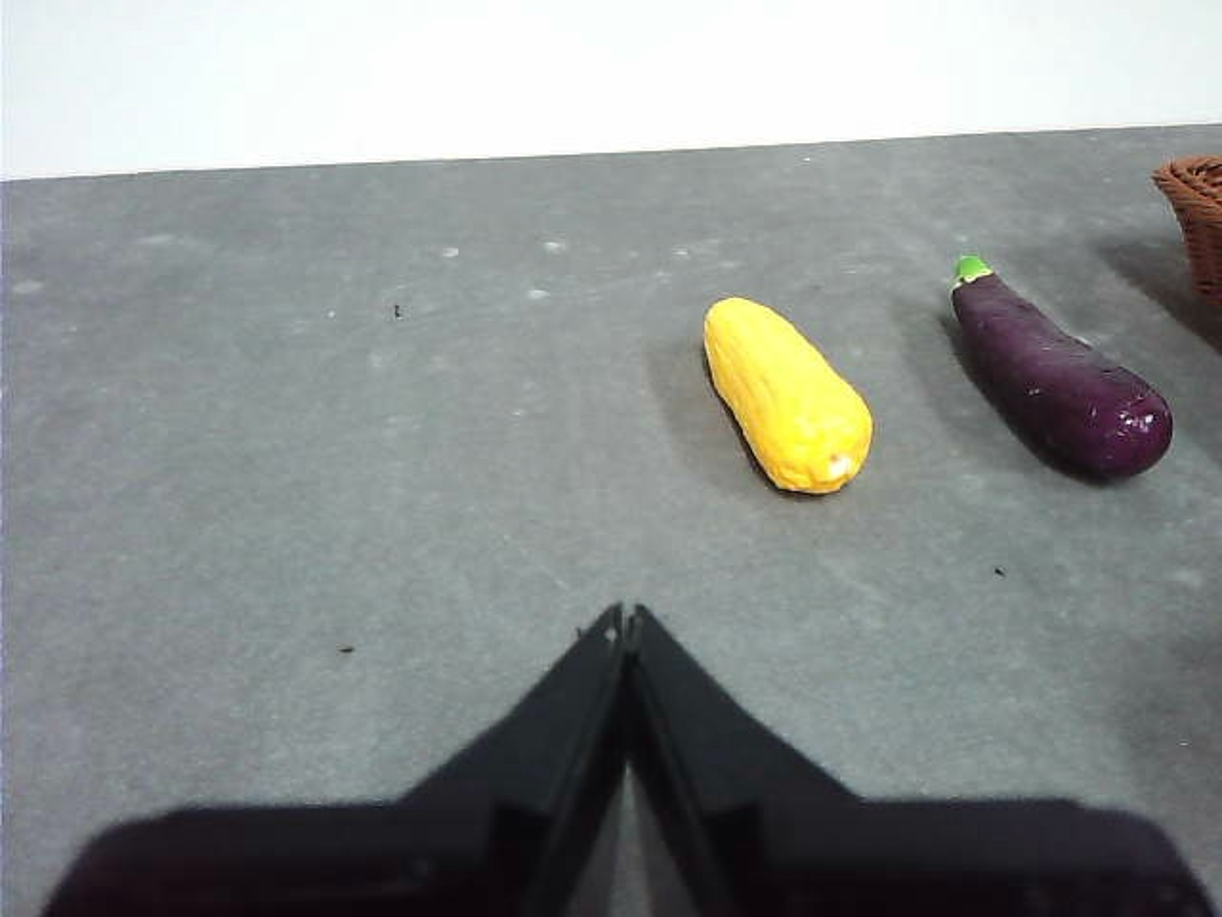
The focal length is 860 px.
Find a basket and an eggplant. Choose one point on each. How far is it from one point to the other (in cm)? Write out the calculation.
Basket: pixel (1190, 180), depth ≈ 45.4 cm
Eggplant: pixel (1072, 400), depth ≈ 33.5 cm
Gap across the image ≈ 17.4 cm
Depth gap = 45.4 − 33.5 = 11.9 cm
Total distance = √(gap across the image² + depth gap²) = √(17.4² + 11.9²) = 21.1 cm
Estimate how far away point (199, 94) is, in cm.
63.8
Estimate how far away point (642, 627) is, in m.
0.122
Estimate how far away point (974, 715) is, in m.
0.250
